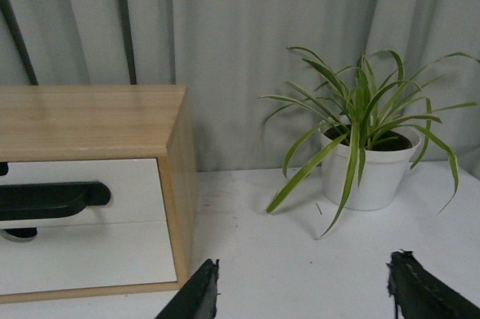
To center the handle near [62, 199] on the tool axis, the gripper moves 20 centimeters to the left and 9 centimeters down.
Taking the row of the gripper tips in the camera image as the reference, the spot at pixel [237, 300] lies below it.
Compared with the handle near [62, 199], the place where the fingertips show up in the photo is lower.
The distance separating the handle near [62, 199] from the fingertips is 29 centimeters.
